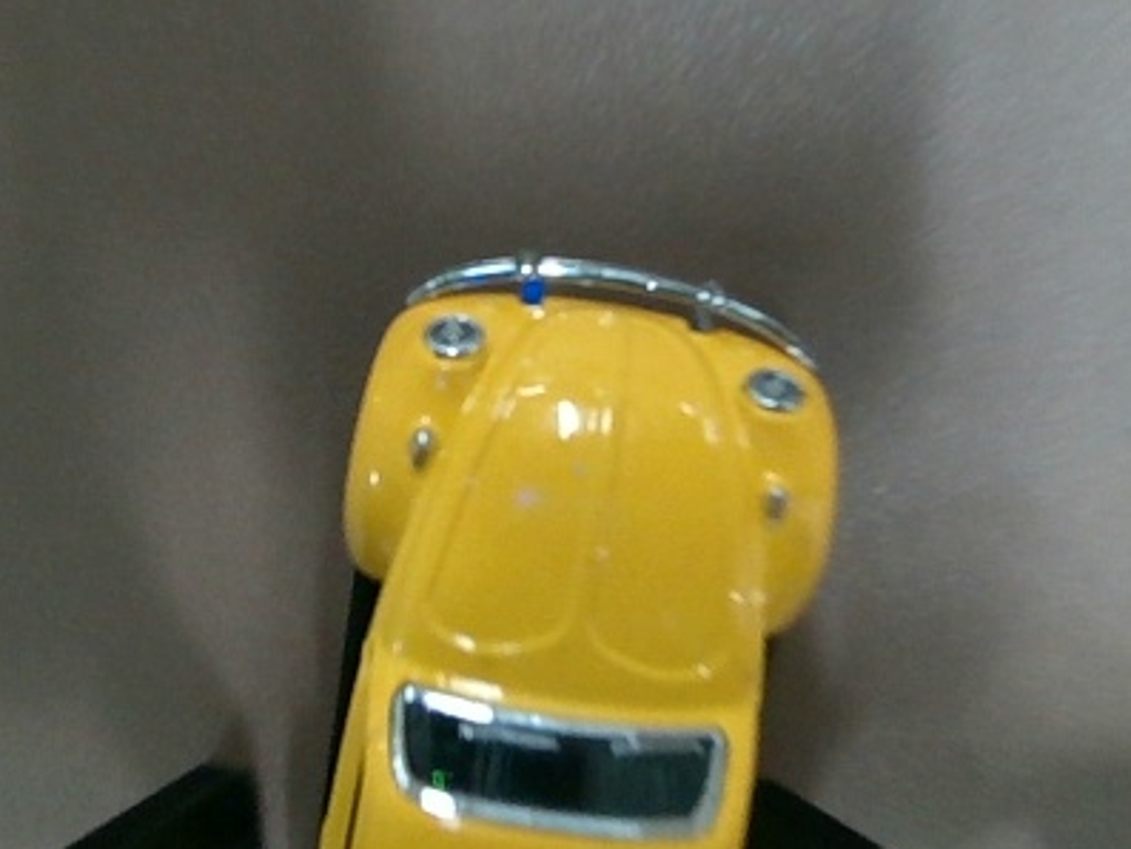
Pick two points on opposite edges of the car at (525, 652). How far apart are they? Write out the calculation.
Real span ≈ 3.8 cm
Edge pixels: (365, 633), (764, 681)
Apparent span = sqrt((764 - 365)^2 + (681 - 633)^2) = 402 px
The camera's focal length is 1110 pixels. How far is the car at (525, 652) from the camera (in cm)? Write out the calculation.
Distance from the camera = focal length * real span / apparent span = 1110 * 3.8 / 402 = 10.5 cm
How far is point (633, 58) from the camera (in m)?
0.119
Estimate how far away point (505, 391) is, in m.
0.106
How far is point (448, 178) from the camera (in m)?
0.122
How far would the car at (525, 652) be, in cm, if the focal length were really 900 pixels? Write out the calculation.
Distance from the camera = focal length * real span / apparent span = 900 * 3.8 / 402 = 8.5 cm
